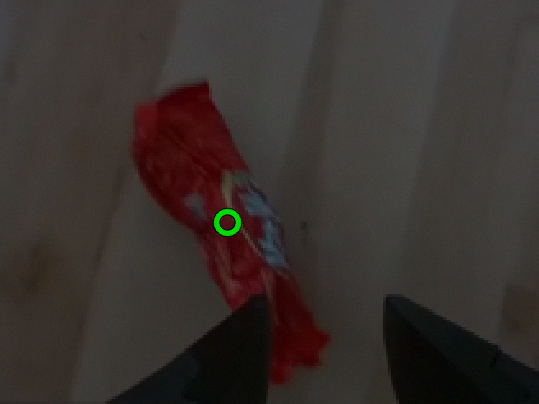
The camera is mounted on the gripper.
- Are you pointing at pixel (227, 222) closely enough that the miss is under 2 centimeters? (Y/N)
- N
